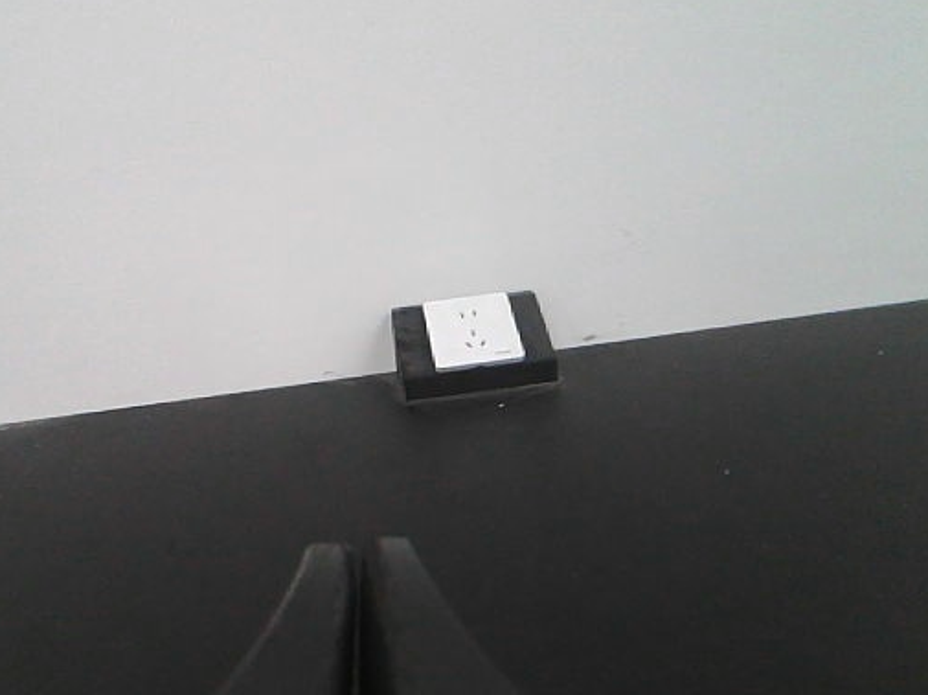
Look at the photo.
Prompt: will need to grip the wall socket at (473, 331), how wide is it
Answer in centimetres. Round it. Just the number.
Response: 8

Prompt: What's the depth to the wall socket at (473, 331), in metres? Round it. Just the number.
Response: 0.87

